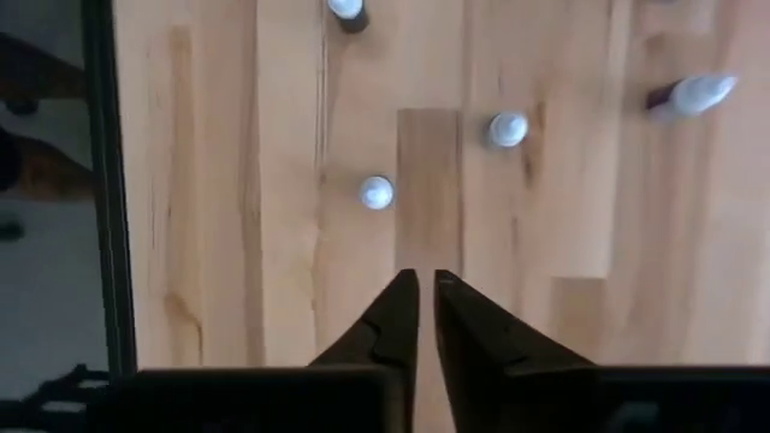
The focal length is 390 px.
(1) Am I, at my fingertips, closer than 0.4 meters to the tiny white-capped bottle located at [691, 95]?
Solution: yes
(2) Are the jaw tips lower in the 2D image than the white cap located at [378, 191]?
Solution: yes
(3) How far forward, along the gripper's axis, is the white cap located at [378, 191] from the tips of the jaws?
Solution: 3.9 inches
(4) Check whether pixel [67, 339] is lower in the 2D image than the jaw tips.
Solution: yes
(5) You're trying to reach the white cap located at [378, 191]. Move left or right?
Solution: left
